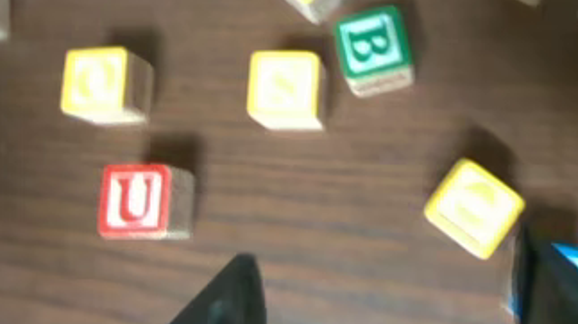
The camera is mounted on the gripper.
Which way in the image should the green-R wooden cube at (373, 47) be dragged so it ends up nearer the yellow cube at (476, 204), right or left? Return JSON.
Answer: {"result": "right"}
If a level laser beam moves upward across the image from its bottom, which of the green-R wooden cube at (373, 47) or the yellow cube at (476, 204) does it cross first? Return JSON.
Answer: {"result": "the yellow cube"}
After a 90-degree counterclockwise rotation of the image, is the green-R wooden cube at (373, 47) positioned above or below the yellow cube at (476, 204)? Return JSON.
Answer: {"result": "below"}
